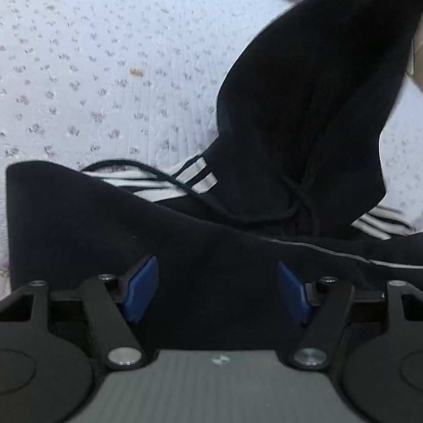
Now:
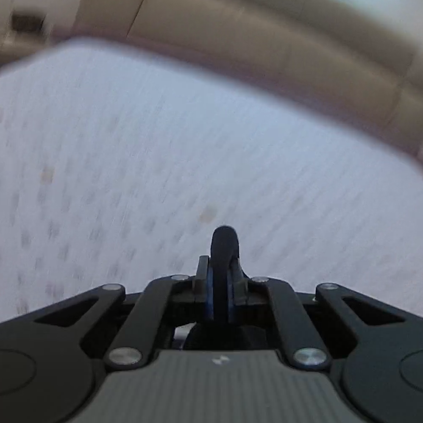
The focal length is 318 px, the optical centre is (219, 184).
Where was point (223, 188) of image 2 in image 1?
[155, 49]
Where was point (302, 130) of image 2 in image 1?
[255, 7]
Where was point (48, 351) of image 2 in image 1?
on the gripper
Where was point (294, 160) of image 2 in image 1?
[240, 29]
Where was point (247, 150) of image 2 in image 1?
[188, 19]
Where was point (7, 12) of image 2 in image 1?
out of view
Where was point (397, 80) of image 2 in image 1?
out of view
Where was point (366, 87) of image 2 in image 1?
out of view
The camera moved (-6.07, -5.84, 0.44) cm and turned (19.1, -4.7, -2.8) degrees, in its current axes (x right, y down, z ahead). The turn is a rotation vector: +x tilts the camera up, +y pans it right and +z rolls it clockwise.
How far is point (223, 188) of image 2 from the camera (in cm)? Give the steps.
In image 1: (155, 49)
Lens distortion: too large to triangulate
Depth ≈ 50.8 cm
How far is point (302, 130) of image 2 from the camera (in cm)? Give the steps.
In image 1: (255, 7)
Lens distortion: too large to triangulate
Depth ≈ 101.7 cm
